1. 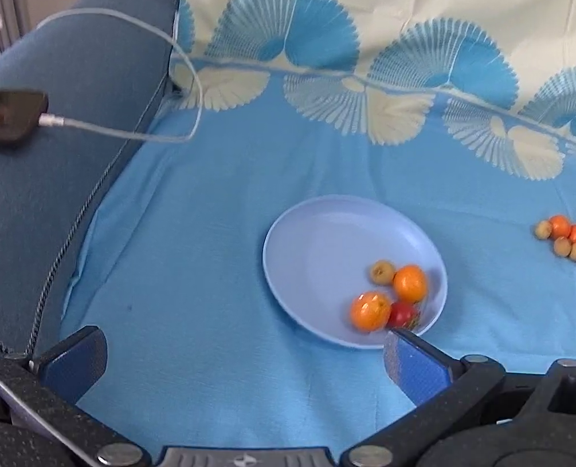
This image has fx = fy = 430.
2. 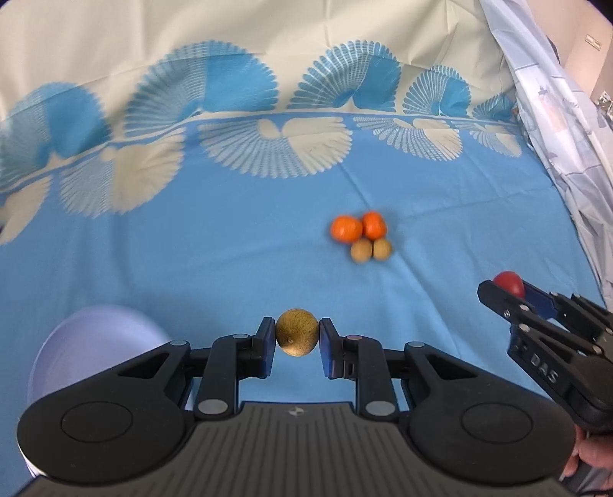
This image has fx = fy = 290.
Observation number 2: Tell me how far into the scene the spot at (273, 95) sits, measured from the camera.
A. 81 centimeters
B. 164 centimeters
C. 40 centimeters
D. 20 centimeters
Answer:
C.
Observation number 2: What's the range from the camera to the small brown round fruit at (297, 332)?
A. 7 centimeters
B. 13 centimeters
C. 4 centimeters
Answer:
B.
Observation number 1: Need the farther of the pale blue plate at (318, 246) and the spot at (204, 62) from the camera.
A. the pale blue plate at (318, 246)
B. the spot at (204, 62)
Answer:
B.
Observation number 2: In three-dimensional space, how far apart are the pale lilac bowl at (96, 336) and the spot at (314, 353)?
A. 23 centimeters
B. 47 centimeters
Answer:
A.
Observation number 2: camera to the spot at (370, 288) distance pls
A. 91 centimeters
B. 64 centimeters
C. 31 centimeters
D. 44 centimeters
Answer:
C.
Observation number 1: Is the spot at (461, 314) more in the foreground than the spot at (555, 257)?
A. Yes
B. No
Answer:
A.
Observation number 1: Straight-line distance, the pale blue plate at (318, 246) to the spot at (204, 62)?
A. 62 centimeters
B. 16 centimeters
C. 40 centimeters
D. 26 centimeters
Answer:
C.
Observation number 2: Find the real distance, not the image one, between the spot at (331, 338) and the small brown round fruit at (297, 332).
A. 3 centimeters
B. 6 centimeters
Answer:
A.
